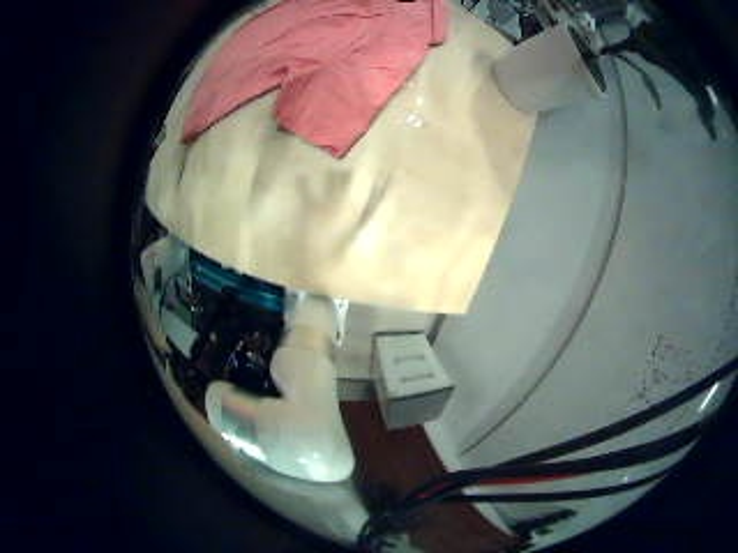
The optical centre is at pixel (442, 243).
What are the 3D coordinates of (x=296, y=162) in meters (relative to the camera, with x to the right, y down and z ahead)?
(-0.230, -0.127, 0.202)

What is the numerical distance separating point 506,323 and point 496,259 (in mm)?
343

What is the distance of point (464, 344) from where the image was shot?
96.6cm

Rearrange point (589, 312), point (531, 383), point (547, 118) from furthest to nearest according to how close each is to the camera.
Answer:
point (547, 118) > point (531, 383) > point (589, 312)

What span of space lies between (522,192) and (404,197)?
77.8 cm

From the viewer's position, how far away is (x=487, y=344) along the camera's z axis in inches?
32.94

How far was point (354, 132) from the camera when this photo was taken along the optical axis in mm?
227

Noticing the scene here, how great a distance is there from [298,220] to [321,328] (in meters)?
0.175

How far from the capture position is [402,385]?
0.779 metres

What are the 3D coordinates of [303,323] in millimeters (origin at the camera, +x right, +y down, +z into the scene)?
(-209, 120, 198)

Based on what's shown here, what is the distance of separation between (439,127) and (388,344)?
126.1 centimetres

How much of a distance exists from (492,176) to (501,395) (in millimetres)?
989

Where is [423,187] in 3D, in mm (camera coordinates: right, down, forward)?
(-36, -101, 304)

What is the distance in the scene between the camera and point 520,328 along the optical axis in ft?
2.355

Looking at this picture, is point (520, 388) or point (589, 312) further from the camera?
point (520, 388)

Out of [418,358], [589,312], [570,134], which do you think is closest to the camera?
[589,312]

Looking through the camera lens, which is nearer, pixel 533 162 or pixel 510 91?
pixel 510 91

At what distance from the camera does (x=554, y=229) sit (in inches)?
27.00

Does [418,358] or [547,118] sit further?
[418,358]

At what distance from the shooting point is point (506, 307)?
80.9 cm

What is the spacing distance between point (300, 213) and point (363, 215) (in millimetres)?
105

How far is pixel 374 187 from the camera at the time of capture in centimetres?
26.8

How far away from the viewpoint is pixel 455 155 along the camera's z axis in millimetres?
312
